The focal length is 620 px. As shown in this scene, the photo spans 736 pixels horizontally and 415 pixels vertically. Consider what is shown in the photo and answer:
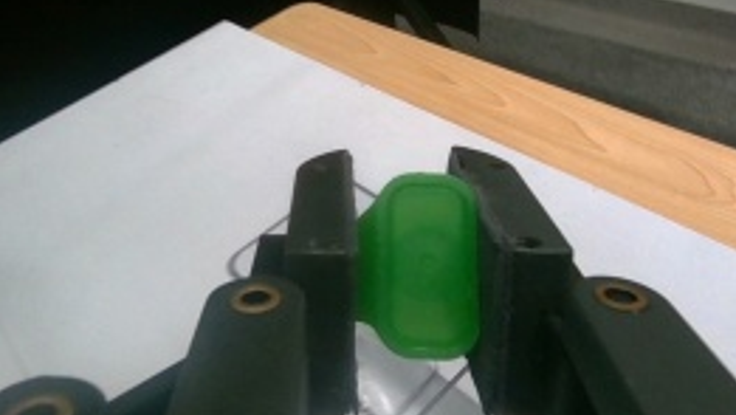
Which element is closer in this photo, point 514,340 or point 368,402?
point 514,340

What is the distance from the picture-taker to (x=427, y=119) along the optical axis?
1.441ft

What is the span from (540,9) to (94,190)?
1550 millimetres

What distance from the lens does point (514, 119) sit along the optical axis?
1.484ft

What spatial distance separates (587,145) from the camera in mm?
419

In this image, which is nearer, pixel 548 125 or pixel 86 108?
pixel 548 125

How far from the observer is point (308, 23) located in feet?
1.985

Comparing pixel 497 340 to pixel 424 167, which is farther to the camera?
pixel 424 167

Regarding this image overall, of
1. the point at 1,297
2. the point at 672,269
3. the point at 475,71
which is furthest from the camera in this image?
the point at 475,71

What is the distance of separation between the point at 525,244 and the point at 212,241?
1.065ft

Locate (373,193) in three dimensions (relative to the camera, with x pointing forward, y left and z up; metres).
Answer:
(0.392, -0.003, 0.009)

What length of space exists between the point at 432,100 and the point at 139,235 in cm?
24.2

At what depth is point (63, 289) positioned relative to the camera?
0.373 meters

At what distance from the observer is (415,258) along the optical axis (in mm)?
90

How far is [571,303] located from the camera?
0.243 feet

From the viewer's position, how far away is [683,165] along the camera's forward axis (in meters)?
0.389

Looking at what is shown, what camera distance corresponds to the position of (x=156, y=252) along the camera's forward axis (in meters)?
0.383

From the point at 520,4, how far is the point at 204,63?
4.683 ft

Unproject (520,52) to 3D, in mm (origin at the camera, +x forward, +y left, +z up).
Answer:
(1586, -396, 405)

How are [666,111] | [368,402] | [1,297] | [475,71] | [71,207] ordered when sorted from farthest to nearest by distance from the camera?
[666,111]
[475,71]
[71,207]
[1,297]
[368,402]

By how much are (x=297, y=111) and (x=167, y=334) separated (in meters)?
0.203

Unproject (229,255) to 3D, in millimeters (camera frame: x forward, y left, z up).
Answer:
(372, 84, -29)

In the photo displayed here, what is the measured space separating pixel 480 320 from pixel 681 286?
0.261 metres
